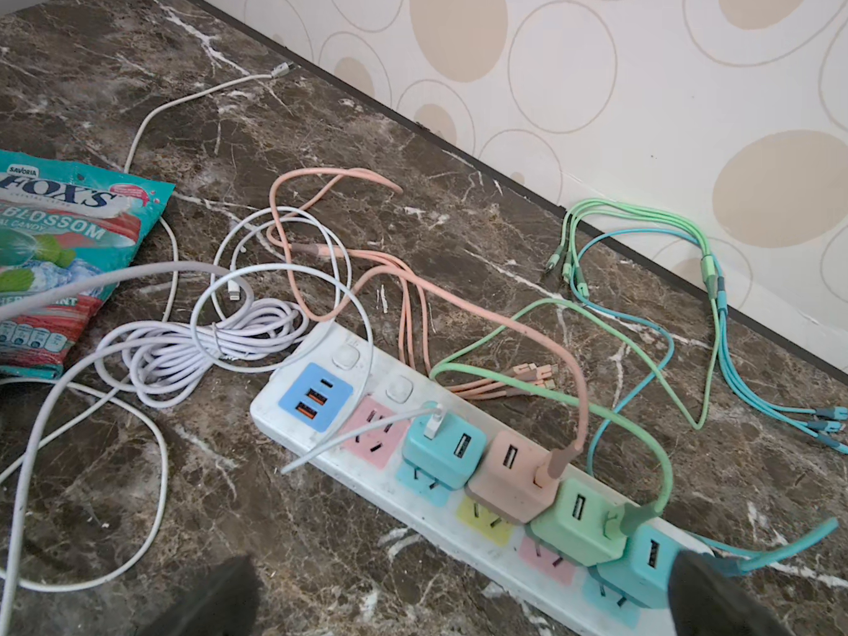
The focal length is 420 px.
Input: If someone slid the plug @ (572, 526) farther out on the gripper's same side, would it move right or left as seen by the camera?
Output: right
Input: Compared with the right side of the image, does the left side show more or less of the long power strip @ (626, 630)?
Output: less
